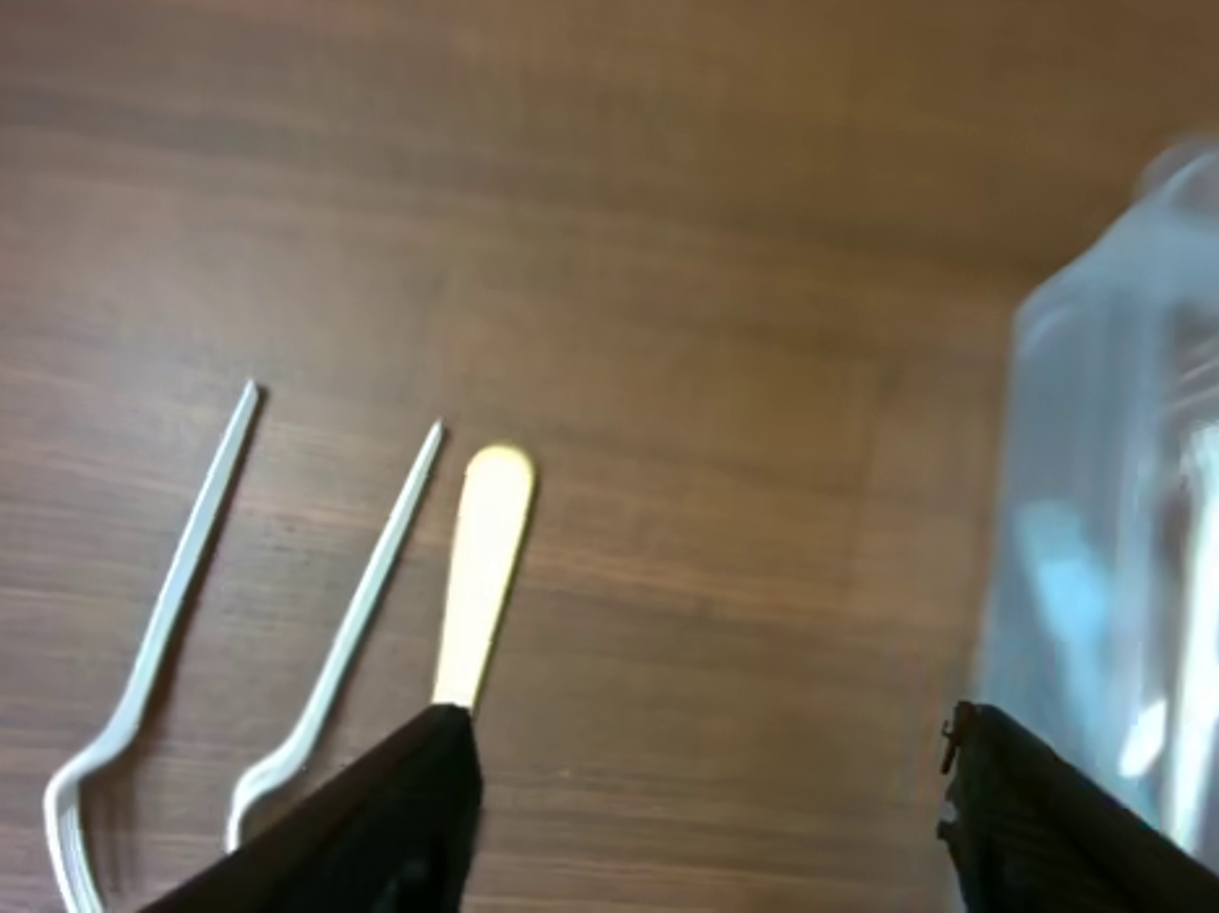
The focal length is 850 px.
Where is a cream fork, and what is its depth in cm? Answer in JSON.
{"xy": [484, 575], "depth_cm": 28.6}
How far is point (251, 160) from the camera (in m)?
0.301
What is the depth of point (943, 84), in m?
0.351
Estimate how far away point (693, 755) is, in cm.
28.9
